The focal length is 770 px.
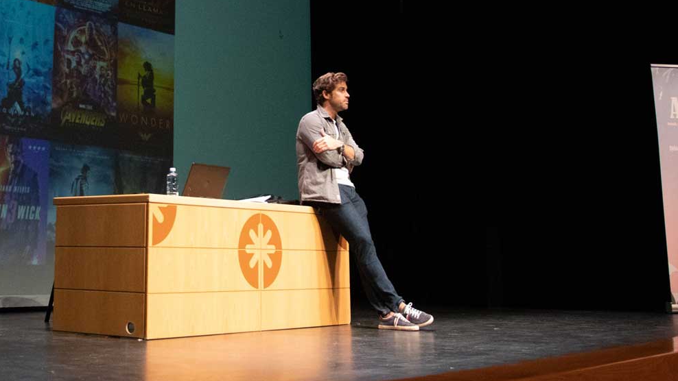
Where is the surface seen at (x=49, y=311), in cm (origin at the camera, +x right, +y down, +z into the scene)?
(-168, 70, 450)

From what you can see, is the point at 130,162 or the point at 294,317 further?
the point at 130,162

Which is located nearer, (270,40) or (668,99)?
(668,99)

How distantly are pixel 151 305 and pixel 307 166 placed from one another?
1.19m

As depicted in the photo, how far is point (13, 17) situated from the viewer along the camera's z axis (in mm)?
5817

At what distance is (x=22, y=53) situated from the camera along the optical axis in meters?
5.84

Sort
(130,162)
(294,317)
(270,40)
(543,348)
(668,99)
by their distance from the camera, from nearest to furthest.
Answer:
(543,348) → (294,317) → (668,99) → (130,162) → (270,40)

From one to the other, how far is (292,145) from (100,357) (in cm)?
501

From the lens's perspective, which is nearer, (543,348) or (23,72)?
(543,348)

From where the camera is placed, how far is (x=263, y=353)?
117 inches

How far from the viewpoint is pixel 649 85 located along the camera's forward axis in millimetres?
5649

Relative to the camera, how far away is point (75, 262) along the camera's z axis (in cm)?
394

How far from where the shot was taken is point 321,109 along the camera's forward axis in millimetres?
4395

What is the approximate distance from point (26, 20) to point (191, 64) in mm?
1495

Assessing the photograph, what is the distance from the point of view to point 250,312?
4.09 m

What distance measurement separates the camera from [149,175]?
659 cm

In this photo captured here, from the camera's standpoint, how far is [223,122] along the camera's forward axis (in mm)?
7159

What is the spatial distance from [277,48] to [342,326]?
4027 mm

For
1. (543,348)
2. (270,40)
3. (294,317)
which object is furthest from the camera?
(270,40)

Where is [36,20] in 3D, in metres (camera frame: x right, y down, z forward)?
(-2.33, -1.31, 5.94)

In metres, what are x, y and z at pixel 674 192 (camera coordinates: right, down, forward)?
(2.35, 0.01, 5.34)

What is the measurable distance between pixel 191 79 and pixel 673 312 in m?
4.40

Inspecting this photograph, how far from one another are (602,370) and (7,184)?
5.10 m
